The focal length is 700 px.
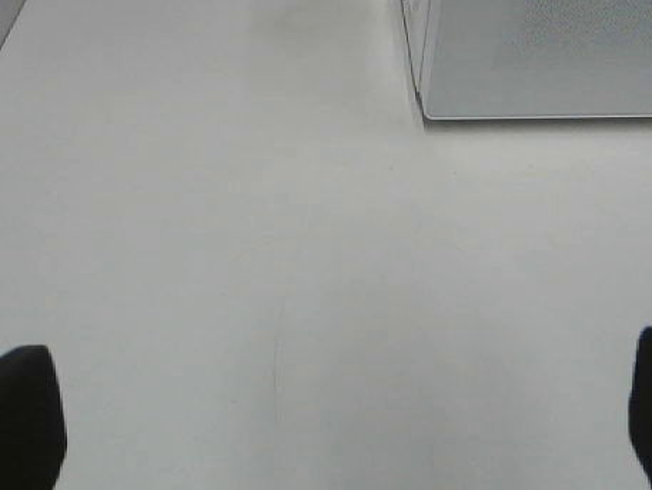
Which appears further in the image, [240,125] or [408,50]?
[408,50]

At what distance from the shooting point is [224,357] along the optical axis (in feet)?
1.346

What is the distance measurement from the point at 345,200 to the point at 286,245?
0.056 metres

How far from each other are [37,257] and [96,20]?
266mm

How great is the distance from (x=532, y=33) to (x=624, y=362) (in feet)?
0.704

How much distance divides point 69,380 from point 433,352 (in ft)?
0.671

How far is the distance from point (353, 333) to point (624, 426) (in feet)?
0.504

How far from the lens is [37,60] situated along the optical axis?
0.586 meters

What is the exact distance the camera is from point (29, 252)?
460 millimetres

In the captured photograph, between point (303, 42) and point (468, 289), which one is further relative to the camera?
point (303, 42)

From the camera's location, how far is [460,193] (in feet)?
1.601

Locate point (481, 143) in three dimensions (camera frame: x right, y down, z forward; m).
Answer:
(0.116, -0.075, 0.518)

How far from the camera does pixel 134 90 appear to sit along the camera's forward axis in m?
0.561

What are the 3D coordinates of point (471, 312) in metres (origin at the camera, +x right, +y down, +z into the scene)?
(0.088, 0.040, 0.428)

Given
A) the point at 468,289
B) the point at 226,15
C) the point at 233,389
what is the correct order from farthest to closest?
the point at 226,15 > the point at 468,289 > the point at 233,389

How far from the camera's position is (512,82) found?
0.488 meters

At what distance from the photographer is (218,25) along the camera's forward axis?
24.31 inches

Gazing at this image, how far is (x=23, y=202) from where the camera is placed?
488mm

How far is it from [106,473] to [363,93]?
33.2cm

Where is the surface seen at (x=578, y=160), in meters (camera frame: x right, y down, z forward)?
(0.183, -0.061, 0.506)

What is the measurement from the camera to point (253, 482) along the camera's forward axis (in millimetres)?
366

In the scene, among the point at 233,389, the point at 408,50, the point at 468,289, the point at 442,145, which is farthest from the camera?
the point at 408,50

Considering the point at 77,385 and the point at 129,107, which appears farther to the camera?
the point at 129,107
